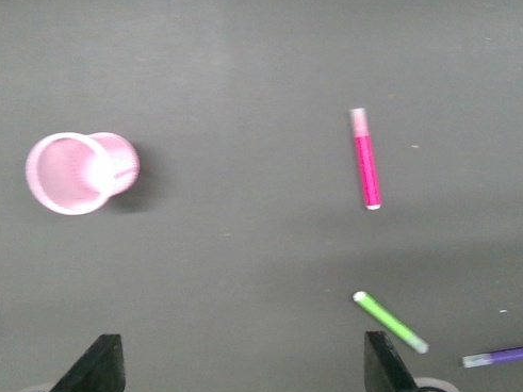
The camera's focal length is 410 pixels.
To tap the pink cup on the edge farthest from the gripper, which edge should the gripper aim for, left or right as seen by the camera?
left
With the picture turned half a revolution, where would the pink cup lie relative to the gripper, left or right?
right
